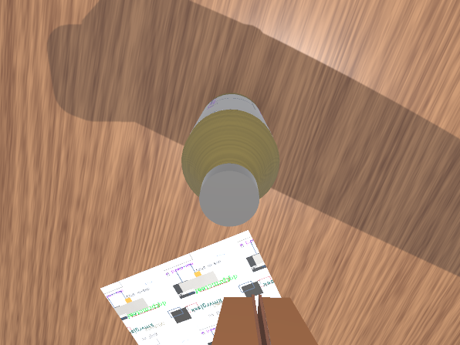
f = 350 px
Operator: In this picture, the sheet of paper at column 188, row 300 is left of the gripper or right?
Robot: left
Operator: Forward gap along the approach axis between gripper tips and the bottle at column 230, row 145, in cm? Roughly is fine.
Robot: 12 centimeters
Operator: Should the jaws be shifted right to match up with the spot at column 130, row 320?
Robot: no
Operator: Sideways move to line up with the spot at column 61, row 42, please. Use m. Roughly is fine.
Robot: 0.17 meters left
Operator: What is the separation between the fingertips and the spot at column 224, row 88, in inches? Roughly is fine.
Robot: 12 inches
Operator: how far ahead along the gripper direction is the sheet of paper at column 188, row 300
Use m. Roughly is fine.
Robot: 0.30 meters
